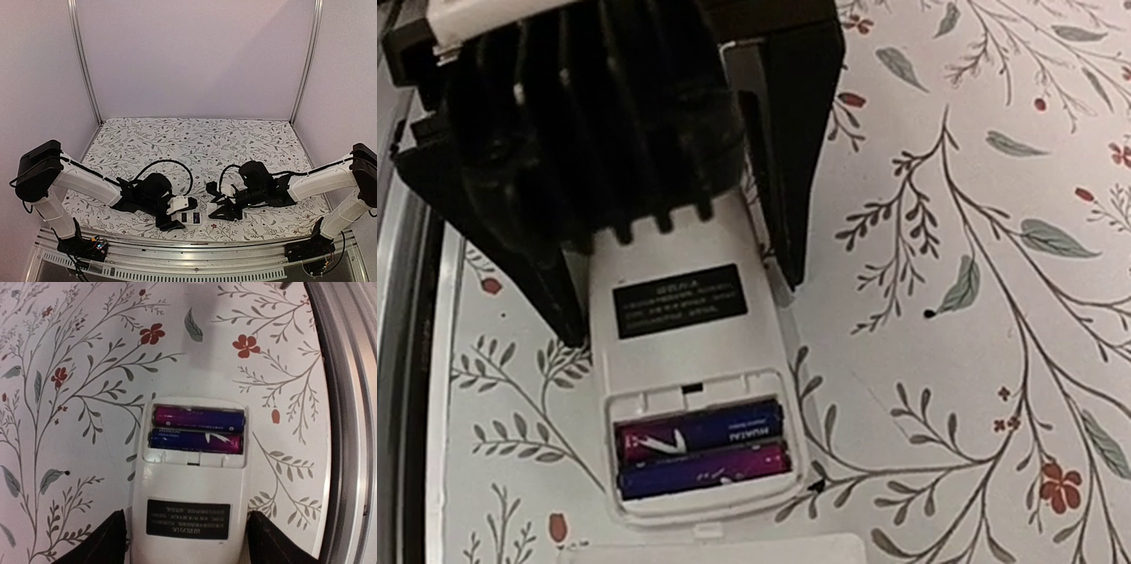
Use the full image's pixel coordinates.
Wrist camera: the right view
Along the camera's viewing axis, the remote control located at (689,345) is 17cm out.
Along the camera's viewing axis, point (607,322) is 17cm out.
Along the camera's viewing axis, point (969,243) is 20cm out.
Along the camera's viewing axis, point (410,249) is 21cm out.
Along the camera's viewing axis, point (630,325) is 17cm out.
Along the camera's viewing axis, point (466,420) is 17cm out.
